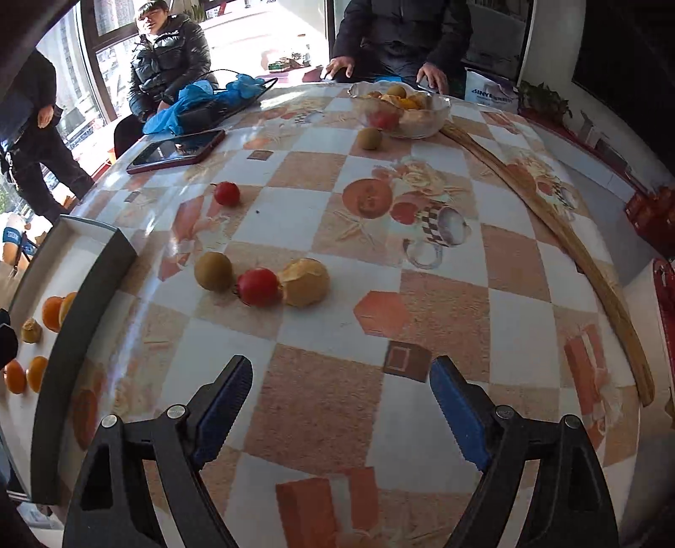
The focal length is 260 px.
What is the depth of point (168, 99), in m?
0.771
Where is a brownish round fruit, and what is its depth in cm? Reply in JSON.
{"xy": [214, 271], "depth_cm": 14.5}
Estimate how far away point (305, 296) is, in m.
0.143
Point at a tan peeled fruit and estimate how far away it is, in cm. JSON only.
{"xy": [306, 281], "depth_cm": 14.0}
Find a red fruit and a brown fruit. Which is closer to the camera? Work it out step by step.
Red fruit: pixel (258, 287), depth ≈ 14.3 cm
Brown fruit: pixel (370, 138), depth ≈ 23.0 cm
Depths: 14.3 < 23.0
Closer to the camera: red fruit
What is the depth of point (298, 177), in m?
0.219
